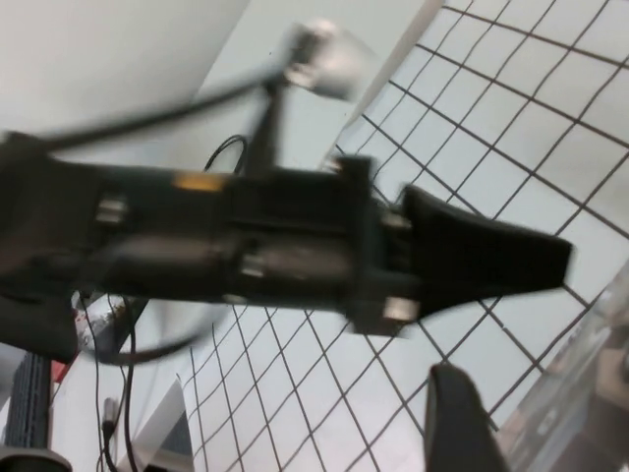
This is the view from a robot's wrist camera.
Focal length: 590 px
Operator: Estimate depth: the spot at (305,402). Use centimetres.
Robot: Roughly 48.0 centimetres.
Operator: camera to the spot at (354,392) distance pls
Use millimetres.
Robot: Roughly 439 millimetres.
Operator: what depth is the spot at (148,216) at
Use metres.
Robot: Roughly 0.212 metres.
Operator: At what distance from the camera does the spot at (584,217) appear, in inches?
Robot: Roughly 13.8 inches.
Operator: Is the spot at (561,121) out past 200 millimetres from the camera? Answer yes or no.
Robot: Yes.
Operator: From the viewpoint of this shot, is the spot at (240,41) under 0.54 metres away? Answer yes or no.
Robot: No.
